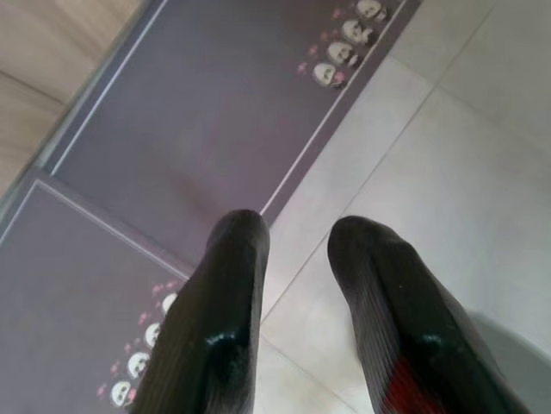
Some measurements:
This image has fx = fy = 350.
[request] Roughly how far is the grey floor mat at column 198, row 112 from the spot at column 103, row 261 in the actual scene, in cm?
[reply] 34.3 centimeters
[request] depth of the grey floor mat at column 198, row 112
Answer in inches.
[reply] 26.7 inches
